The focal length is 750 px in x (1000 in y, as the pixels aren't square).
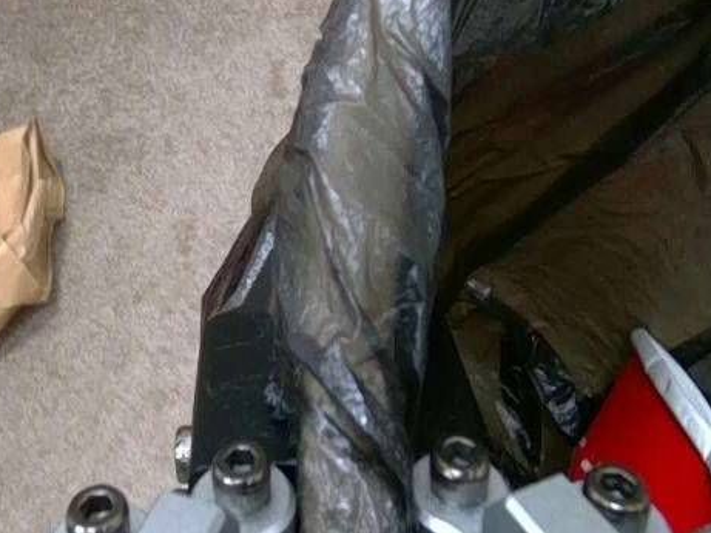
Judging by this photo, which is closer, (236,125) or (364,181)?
(364,181)

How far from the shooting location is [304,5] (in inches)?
31.34

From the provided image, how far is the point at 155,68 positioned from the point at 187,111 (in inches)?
2.50

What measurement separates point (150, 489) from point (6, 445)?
108mm

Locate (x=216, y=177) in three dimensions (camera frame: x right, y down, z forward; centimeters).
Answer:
(-12.3, -5.9, 65.5)

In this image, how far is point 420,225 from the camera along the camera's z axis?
0.380 feet

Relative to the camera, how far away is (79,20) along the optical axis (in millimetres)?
769

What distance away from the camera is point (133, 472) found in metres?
0.509

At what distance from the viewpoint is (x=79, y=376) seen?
21.29 inches

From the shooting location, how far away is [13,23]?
0.762 metres

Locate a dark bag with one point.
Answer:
(594, 76)

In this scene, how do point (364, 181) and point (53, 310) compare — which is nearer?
point (364, 181)

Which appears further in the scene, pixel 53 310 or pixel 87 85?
pixel 87 85

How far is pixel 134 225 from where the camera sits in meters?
0.621

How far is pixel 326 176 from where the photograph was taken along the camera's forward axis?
0.374ft

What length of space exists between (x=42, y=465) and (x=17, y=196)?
18.8 cm

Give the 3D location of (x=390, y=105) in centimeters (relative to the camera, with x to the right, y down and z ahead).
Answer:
(0.5, -1.8, 11.6)
